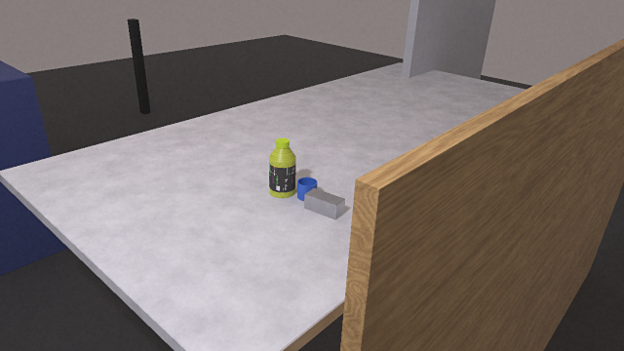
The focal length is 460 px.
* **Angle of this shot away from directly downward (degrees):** 63
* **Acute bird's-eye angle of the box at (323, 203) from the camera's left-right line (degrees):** 33
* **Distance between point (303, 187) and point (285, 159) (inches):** 3
